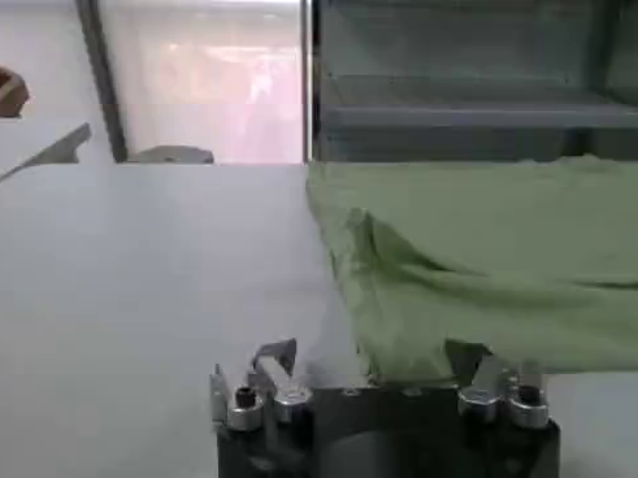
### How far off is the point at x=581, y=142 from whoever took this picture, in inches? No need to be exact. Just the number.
55

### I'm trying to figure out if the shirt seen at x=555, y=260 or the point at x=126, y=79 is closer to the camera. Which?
shirt seen at x=555, y=260

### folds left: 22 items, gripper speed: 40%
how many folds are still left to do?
There are 22 items left to fold.

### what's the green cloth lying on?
a white table

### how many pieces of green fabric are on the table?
one

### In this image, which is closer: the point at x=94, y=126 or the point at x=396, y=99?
point at x=396, y=99

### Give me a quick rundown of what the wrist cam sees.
A piece of green fabric lies on a white tabletop, with some folds and wrinkles in it. A dark gripper with two metal-jointed fingers is at the bottom of the frame. Behind the table there are grey shelves on the right and a bright, pale panel on the left.

